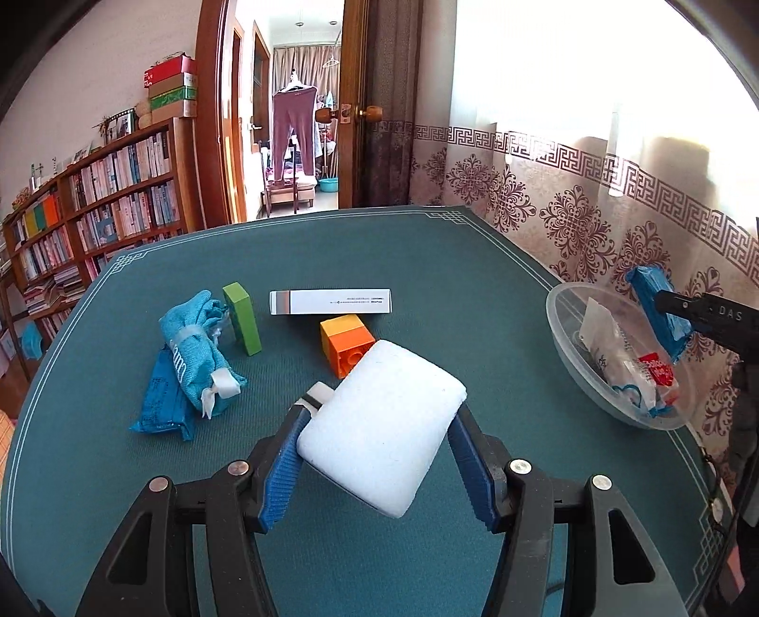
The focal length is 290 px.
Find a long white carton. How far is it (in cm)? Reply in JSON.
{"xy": [331, 302], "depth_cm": 23.6}
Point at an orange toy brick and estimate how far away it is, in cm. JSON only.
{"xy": [344, 344], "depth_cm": 21.8}
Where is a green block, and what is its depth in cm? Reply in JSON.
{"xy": [242, 318], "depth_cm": 21.6}
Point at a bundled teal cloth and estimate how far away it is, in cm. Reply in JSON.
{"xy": [202, 347], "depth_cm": 18.0}
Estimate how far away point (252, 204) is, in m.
2.56
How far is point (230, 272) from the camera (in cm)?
34.8
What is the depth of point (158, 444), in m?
0.17
